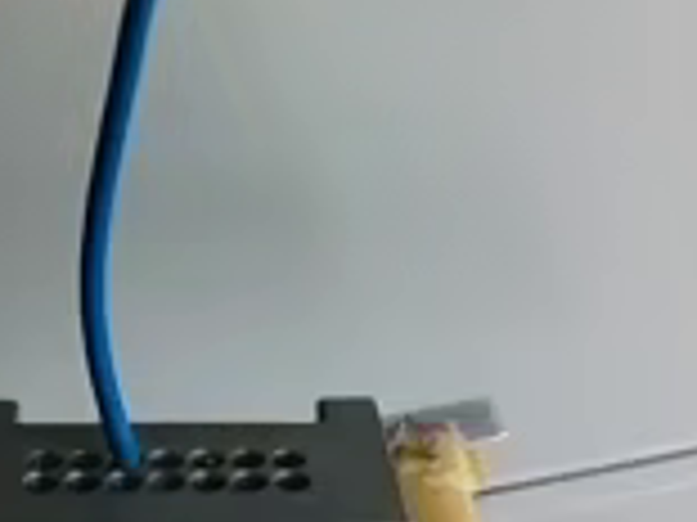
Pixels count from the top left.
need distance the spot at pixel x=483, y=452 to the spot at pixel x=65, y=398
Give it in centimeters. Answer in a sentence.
As the crow flies, the spot at pixel x=483, y=452 to the spot at pixel x=65, y=398 is 26.5 cm.
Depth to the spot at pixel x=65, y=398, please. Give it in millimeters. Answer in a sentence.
Looking through the camera, the spot at pixel x=65, y=398 is about 859 mm away.
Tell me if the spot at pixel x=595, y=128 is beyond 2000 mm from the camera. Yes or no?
No.
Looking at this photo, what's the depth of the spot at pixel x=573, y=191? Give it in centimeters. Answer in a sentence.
The spot at pixel x=573, y=191 sits 81.1 cm from the camera.
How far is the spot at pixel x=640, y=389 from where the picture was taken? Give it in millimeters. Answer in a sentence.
The spot at pixel x=640, y=389 sits 866 mm from the camera.
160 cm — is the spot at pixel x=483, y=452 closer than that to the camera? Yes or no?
Yes.
